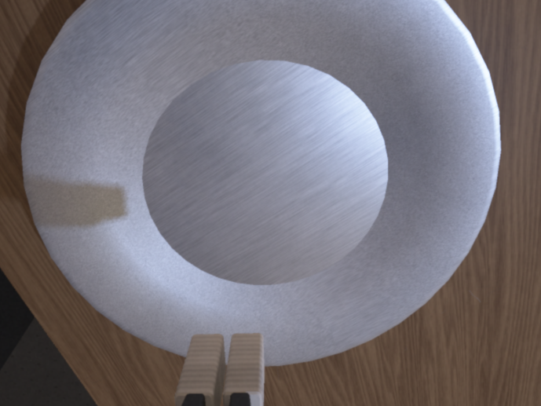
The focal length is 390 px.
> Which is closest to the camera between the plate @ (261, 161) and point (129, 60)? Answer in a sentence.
That's point (129, 60).
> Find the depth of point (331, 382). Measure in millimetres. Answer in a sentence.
Point (331, 382) sits about 295 mm away.
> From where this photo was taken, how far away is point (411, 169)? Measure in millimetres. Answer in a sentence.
The depth is 209 mm.
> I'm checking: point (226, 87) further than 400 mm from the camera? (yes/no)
no
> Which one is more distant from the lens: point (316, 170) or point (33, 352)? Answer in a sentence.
Point (33, 352) is deeper.
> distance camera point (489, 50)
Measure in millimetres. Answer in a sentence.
The depth is 191 mm.
